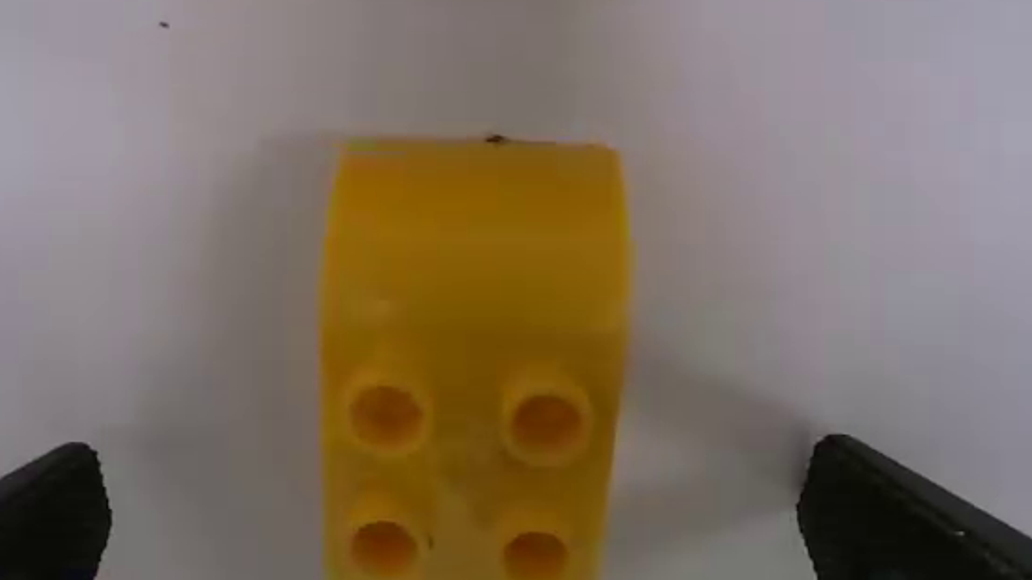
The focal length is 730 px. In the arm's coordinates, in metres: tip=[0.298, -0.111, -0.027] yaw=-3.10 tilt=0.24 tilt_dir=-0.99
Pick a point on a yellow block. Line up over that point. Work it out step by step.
Yellow block: pixel (476, 381)
Spot straight below the gripper: (456, 481)
Offset right in the image ~ 0.005 m
Offset up in the image ~ 0.022 m
Image right, in the arm's axes = (cos(yaw), sin(yaw)) = (cos(-3.10), sin(-3.10)) = (-0.999, -0.042)
Image up, in the arm's axes = (-sin(yaw), cos(yaw)) = (0.042, -0.999)
Move = offset right * image right + offset up * image up = 0.005 * (-0.999, -0.042) + 0.022 * (0.042, -0.999) = (-0.004, -0.022) m
New position = tip + move = (0.298, -0.111) + (-0.004, -0.022) = (0.294, -0.133) m
Length of the move = sqrt((-0.004)**2 + (-0.022)**2) = 0.022 m
Lined up before the move (within 0.02 m)? 0.022 >= 0.02, so no
